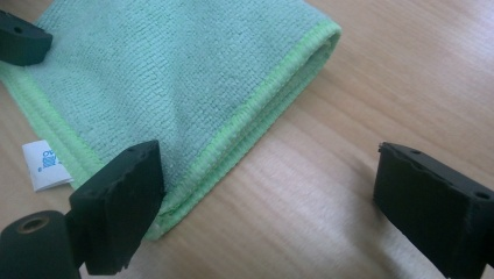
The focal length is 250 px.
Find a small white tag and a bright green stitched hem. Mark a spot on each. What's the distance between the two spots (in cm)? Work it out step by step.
Small white tag: pixel (48, 173), depth: about 10.4 cm
Bright green stitched hem: pixel (235, 148), depth: about 10.1 cm
Difference across the image: about 7.9 cm
Depth difference = 10.4 - 10.1 = 0.3 cm
Total distance = sqrt(difference across the image^2 + depth difference^2) = sqrt(7.9^2 + 0.3^2) = 7.9 cm
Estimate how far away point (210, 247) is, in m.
0.095
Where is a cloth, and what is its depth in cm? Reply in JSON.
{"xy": [178, 72], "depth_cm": 9.5}
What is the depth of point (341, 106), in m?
0.117
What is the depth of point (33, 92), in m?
0.116
